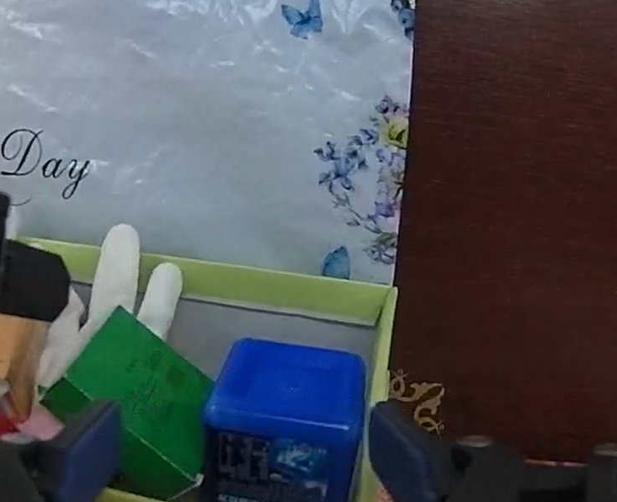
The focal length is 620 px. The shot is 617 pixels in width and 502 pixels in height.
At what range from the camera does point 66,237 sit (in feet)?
1.03

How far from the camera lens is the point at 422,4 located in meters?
0.26

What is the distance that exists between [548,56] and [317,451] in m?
0.20

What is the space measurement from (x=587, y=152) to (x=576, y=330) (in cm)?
8.8

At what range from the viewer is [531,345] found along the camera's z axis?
0.982 ft

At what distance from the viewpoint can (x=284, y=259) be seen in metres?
0.30

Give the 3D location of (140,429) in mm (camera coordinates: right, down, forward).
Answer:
(-58, 62, 207)

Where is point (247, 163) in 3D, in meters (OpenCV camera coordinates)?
(-0.028, -0.041, 0.290)

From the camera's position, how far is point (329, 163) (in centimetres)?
28.6

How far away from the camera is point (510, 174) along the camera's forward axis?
27.7 cm

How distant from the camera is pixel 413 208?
0.29 metres

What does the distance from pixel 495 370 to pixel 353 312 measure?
85 mm

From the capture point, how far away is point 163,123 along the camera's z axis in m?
0.29

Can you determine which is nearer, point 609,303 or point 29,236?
point 609,303

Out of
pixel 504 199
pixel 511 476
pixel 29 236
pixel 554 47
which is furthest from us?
pixel 29 236

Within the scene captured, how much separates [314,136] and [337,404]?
0.13 metres

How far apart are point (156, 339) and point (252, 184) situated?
0.09 m

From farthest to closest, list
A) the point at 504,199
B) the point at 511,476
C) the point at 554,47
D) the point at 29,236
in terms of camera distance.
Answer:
the point at 29,236, the point at 504,199, the point at 554,47, the point at 511,476

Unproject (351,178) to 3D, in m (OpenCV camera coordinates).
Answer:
(0.020, -0.033, 0.287)

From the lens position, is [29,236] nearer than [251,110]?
No

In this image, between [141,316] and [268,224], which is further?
[268,224]

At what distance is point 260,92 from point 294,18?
1.47 inches

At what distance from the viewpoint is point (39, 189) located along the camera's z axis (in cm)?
30.8
